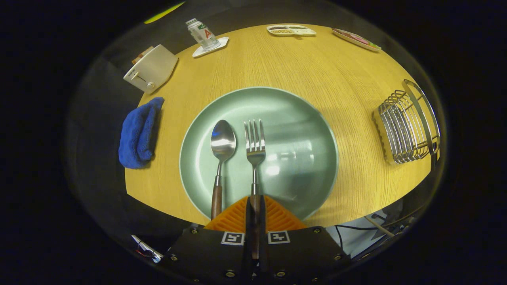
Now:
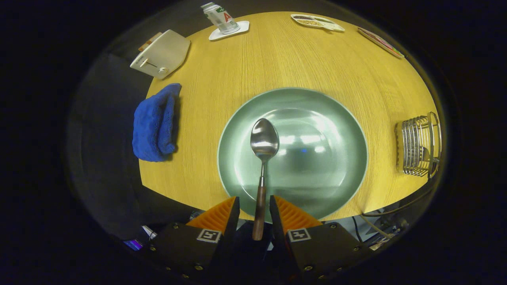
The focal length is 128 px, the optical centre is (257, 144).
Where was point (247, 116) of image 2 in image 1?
[209, 119]
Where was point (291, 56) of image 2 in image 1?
[257, 65]
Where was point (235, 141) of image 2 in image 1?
[198, 144]
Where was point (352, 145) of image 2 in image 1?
[320, 136]
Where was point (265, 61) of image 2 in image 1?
[233, 72]
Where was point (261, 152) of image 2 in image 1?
[218, 152]
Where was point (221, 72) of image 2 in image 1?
[196, 86]
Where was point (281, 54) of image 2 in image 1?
[248, 64]
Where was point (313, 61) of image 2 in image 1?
[277, 66]
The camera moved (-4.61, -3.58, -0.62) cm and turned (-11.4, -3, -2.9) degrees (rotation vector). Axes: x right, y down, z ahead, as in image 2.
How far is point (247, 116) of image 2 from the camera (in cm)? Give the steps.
Same point in image 1: (209, 119)
Lens distortion: too large to triangulate
Depth ~ 17.8 cm
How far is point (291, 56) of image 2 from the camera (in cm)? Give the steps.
Same point in image 1: (257, 65)
Lens distortion: too large to triangulate
Depth ~ 18.5 cm
